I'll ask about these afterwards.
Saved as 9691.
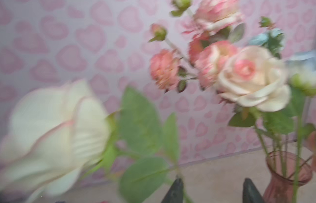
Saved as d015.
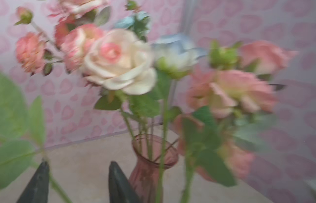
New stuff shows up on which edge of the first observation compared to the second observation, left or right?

left

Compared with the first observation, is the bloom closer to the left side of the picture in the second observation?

yes

